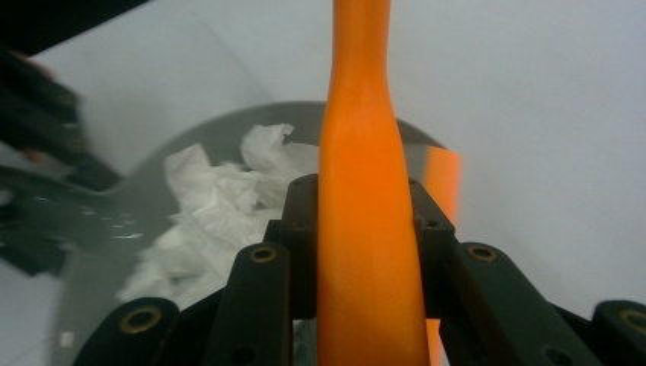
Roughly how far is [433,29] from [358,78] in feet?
0.546

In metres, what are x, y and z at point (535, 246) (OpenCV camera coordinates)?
(0.096, 0.029, 0.148)

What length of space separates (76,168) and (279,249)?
14.0cm

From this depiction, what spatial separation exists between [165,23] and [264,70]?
0.396ft

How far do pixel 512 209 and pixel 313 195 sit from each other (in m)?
0.114

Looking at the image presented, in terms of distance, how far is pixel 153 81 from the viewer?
24.8 cm

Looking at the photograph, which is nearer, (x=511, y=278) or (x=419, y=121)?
(x=511, y=278)

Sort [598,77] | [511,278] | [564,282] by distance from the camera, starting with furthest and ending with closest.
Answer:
1. [598,77]
2. [564,282]
3. [511,278]

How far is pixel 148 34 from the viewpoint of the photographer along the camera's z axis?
278mm

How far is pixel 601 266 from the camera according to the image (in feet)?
0.461

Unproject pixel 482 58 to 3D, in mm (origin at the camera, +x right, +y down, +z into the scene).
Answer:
(101, -78, 208)

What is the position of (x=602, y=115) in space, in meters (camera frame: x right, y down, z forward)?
(0.149, -0.036, 0.175)

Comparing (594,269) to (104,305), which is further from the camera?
(104,305)

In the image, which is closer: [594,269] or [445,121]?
[594,269]

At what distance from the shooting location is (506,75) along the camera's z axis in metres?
0.198

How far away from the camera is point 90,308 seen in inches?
6.27

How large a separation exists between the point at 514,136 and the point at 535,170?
22mm

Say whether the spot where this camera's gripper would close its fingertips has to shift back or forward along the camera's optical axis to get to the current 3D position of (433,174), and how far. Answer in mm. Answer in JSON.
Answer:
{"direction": "forward", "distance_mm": 37}

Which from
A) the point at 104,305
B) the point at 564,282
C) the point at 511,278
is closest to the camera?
the point at 511,278

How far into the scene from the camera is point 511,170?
16.8cm

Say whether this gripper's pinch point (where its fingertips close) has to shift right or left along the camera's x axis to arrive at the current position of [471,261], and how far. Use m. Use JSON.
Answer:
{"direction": "right", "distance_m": 0.022}

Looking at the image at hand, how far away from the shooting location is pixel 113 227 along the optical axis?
0.570 ft

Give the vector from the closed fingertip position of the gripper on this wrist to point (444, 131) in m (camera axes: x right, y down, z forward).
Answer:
(0.059, -0.035, 0.073)

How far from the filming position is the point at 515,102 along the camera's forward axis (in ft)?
0.617

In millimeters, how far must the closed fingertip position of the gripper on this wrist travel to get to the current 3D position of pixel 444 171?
62

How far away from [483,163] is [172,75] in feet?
0.728

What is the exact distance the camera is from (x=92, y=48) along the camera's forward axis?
0.920 feet
